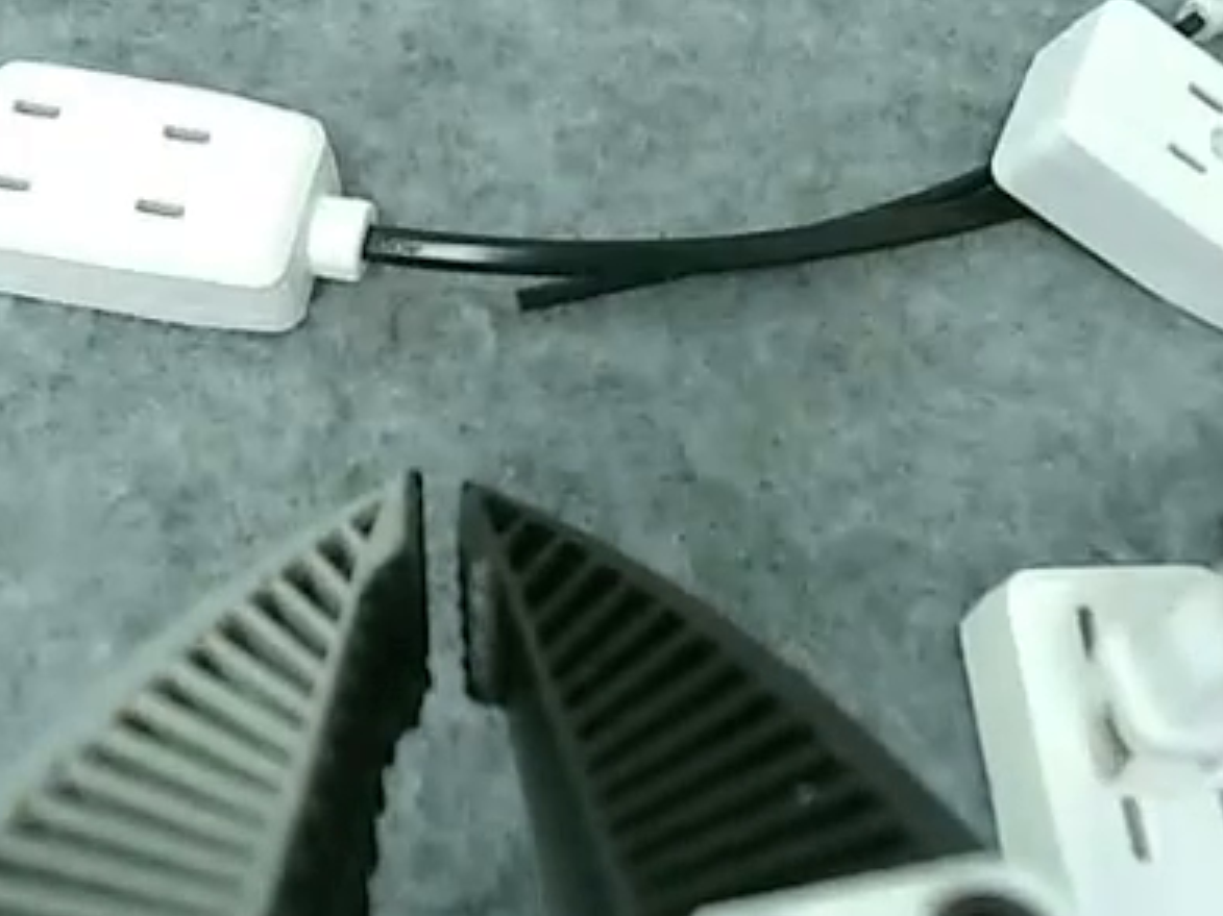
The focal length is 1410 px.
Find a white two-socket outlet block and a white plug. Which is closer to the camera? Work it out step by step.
White two-socket outlet block: pixel (1180, 861), depth ≈ 15.8 cm
White plug: pixel (107, 192), depth ≈ 19.2 cm
Compare the depths: 15.8 < 19.2
Closer: white two-socket outlet block
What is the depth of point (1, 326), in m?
0.203
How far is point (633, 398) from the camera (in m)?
0.204
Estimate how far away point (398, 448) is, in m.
0.198
